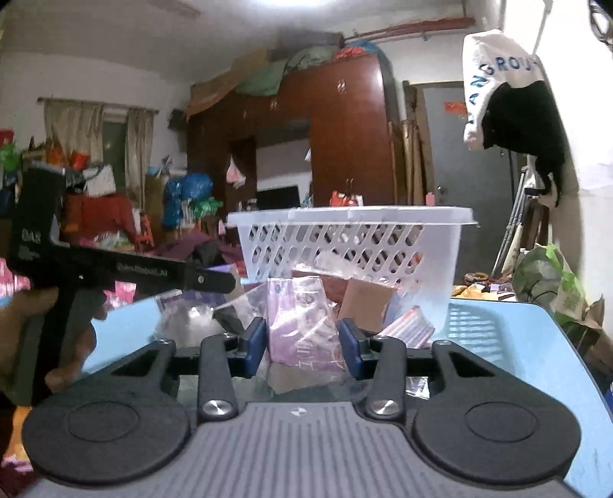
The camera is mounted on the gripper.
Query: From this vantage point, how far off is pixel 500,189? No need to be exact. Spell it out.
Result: seven feet
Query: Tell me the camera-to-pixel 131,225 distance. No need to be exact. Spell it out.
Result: ten feet
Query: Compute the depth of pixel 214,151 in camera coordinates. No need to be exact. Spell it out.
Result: eleven feet
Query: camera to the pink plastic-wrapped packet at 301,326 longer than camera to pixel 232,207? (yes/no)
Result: no
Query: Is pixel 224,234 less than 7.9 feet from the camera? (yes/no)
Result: no
